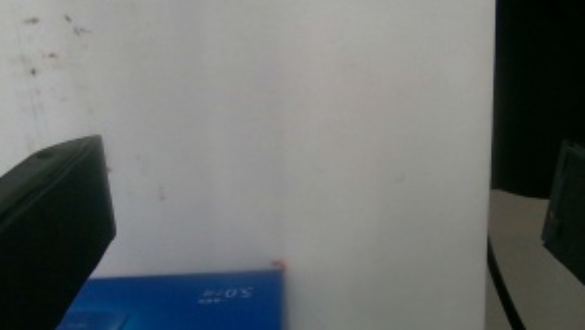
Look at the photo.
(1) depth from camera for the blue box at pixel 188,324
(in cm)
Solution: About 25.8 centimetres
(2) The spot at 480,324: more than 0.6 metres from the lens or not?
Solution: No
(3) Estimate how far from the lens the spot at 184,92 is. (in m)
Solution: About 0.280 metres
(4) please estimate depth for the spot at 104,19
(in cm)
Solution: About 26.7 centimetres
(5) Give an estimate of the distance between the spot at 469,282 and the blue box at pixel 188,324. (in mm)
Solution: About 193 millimetres
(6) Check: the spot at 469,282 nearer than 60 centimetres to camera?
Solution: Yes
